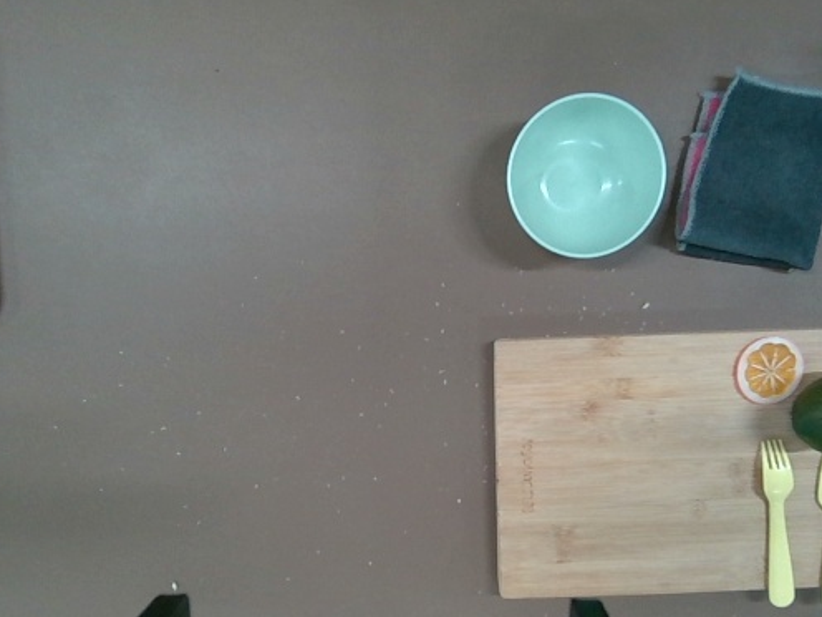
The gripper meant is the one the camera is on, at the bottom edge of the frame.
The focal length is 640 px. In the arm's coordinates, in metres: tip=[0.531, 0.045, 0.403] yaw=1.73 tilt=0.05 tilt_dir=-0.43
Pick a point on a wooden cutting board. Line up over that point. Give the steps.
Wooden cutting board: at (628, 437)
Spot straight below the gripper: (423, 376)
Error right in the image ≈ 0.179 m
Error up in the image ≈ -0.052 m
Image right, in the arm's axes = (cos(yaw), sin(yaw)) = (cos(1.73), sin(1.73)) = (-0.159, 0.987)
Image up, in the arm's axes = (-sin(yaw), cos(yaw)) = (-0.987, -0.159)
Move = error right · image right + error up · image up = 0.179 · (-0.159, 0.987) + (-0.052) · (-0.987, -0.159) = (0.023, 0.185) m
New position = tip + move = (0.531, 0.045) + (0.023, 0.185) = (0.554, 0.230) m
Distance to move = √(0.023² + 0.185²) = 0.186 m
Lined up already (within 0.02 m)? 0.186 ≥ 0.02, so no
